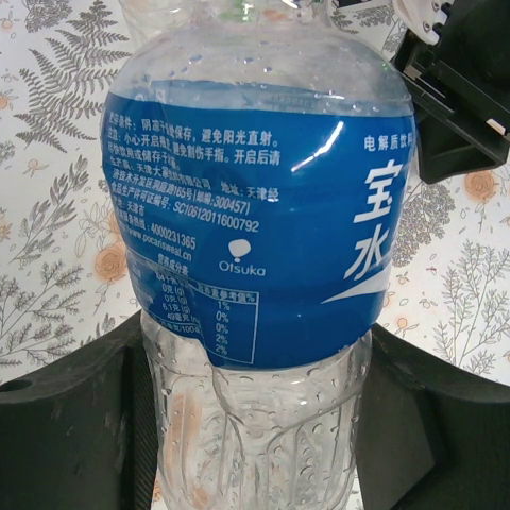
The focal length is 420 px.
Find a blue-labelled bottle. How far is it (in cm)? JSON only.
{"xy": [258, 130], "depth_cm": 5.8}
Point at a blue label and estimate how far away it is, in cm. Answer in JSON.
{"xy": [258, 217], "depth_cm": 6.2}
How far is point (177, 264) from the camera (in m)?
0.072
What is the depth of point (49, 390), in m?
0.070
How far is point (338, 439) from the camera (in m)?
0.094
